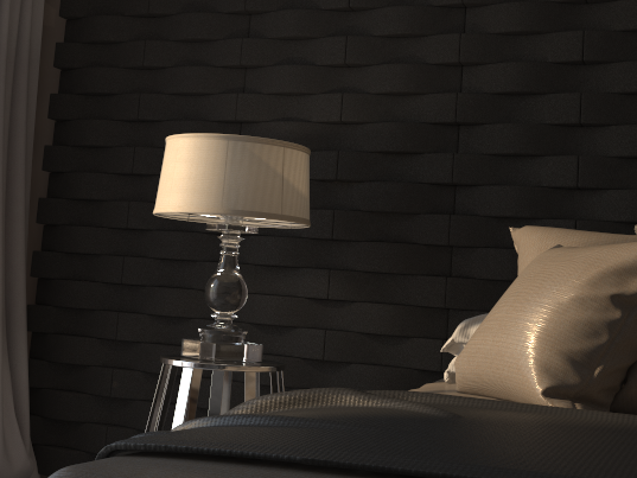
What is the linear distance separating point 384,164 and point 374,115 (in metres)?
0.17

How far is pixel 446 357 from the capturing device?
3312 millimetres

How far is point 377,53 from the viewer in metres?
3.50

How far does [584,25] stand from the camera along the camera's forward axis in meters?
3.26

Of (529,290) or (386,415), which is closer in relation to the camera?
(386,415)

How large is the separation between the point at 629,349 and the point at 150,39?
237 cm

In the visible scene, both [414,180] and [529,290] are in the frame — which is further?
[414,180]

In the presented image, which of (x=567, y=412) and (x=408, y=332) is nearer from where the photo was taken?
(x=567, y=412)

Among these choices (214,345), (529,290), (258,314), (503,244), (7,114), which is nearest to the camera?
(529,290)

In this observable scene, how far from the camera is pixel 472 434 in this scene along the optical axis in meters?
1.57

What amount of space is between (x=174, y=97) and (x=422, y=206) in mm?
1034

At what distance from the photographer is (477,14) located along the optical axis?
11.1ft

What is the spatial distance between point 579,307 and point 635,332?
0.39 feet

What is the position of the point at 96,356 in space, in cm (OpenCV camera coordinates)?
(-80, 42, 383)

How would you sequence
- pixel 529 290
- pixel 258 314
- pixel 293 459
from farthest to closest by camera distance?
pixel 258 314 > pixel 529 290 > pixel 293 459

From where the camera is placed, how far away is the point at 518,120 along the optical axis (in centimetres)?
331

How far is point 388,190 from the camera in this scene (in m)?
3.42

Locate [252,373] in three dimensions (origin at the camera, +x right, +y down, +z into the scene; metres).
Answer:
(-0.18, 0.37, 2.93)

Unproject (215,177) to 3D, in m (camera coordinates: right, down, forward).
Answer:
(-0.29, -0.17, 2.89)

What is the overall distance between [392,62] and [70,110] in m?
1.28

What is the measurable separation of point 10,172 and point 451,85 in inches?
65.8

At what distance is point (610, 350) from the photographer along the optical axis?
81.7 inches

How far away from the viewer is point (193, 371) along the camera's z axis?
322cm
